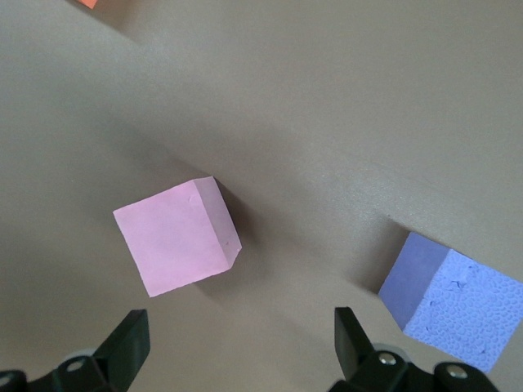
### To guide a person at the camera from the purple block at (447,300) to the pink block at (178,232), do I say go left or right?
left

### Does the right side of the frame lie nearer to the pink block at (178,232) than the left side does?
no

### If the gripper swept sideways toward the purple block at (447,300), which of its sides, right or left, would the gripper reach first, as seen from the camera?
left

